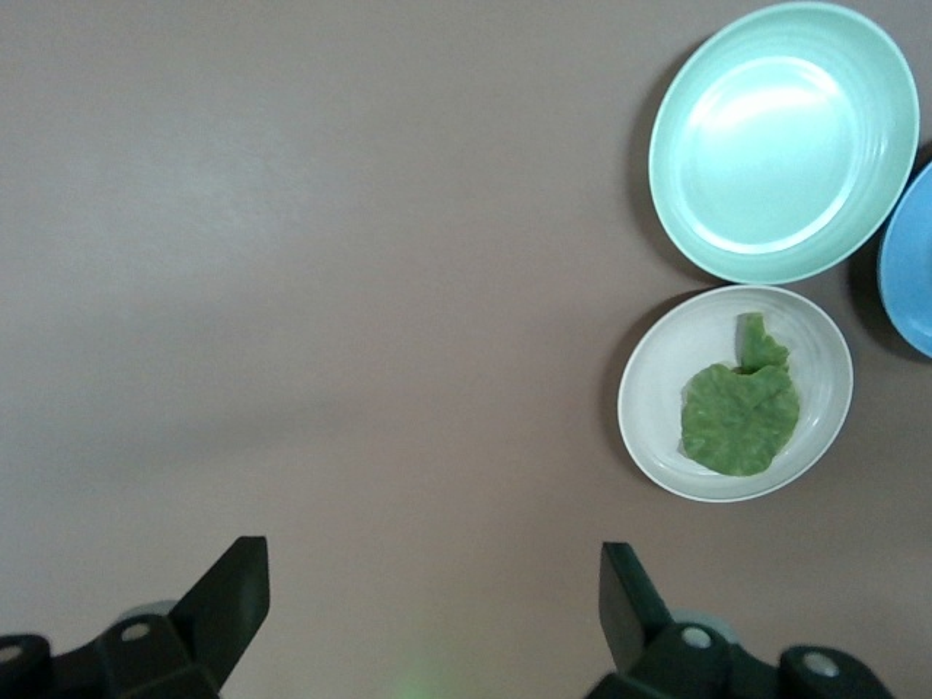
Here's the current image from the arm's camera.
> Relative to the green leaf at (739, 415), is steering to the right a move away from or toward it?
Toward.
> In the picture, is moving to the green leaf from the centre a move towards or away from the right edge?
Towards.
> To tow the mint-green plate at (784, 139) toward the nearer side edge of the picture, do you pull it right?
Yes.
